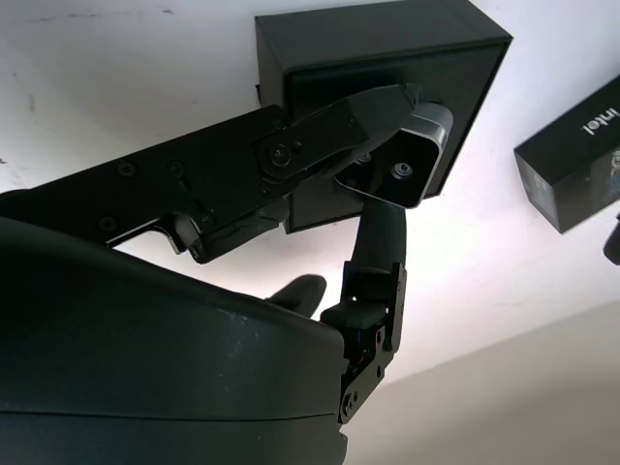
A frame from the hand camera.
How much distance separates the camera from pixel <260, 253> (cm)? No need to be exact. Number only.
25
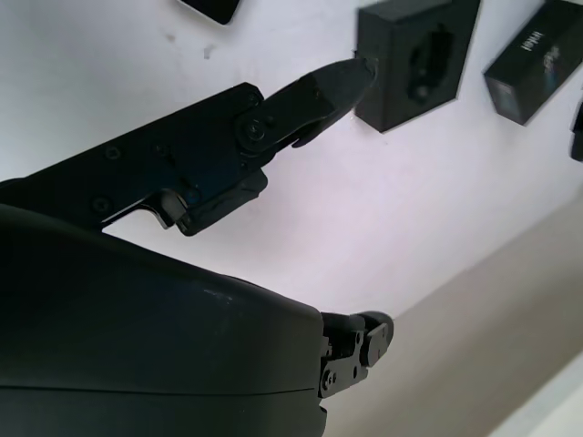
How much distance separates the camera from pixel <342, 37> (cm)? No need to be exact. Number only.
26
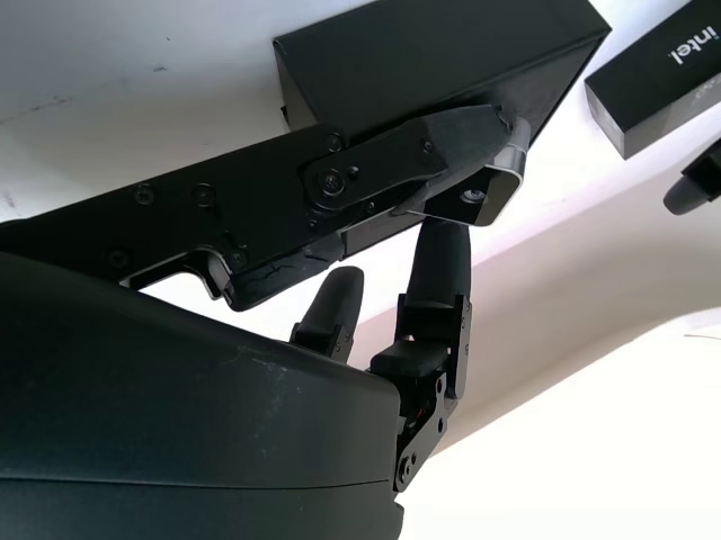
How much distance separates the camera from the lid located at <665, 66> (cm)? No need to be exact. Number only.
23
